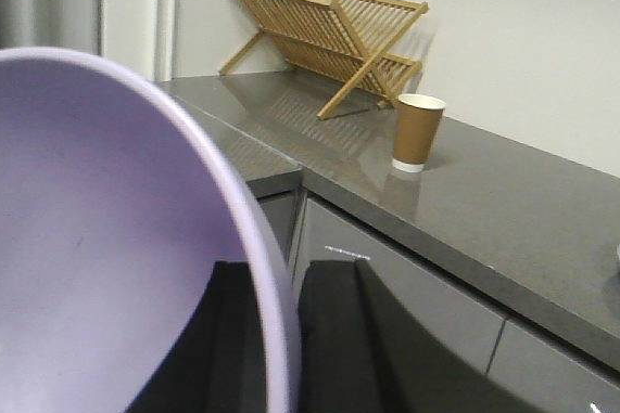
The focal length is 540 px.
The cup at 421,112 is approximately 3in in width.
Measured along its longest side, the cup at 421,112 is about 6in.
